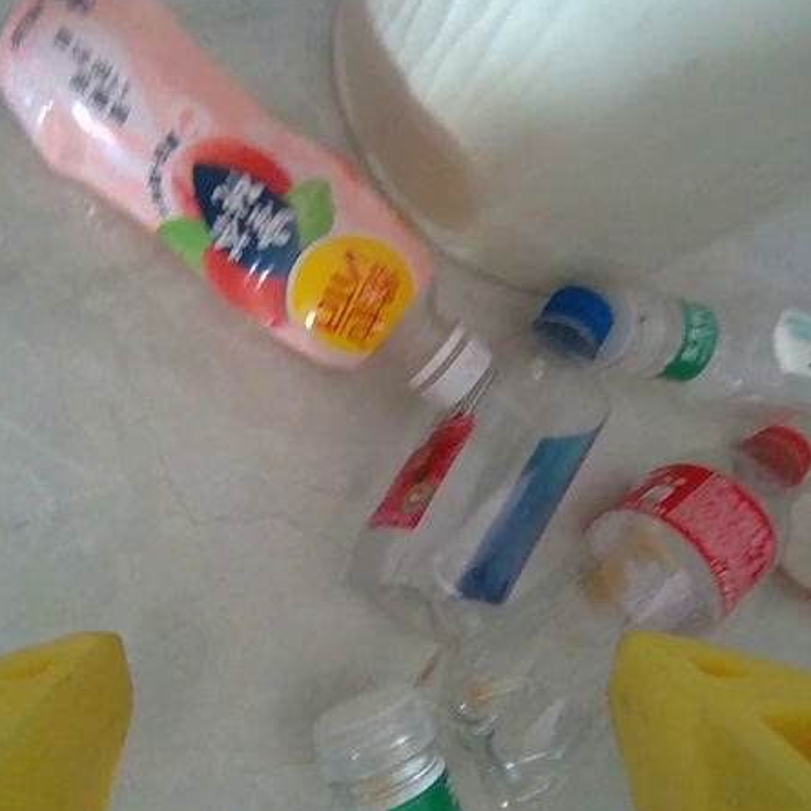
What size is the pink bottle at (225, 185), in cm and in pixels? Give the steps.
Physical size ~ 16.6 cm
Opposite edges: (17, 8), (391, 328)
Size in pixels = sqrt((391 - 17)**2 + (328 - 8)**2) = 492 px
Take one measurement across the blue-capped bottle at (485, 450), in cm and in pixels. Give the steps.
Physical size ~ 11.9 cm
Opposite edges: (455, 632), (504, 343)
Size in pixels = sqrt((504 - 455)**2 + (632 - 343)**2) = 293 px
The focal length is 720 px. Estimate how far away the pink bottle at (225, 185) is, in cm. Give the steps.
Depth = focal length * physical size / size in pixels = 720 * 16.6 / 492 = 24.3 cm
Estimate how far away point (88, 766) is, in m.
0.081
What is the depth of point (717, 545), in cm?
28.5
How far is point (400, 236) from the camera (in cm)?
25.7
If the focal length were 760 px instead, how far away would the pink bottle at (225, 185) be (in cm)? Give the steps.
Depth = focal length * physical size / size in pixels = 760 * 16.6 / 492 = 25.6 cm
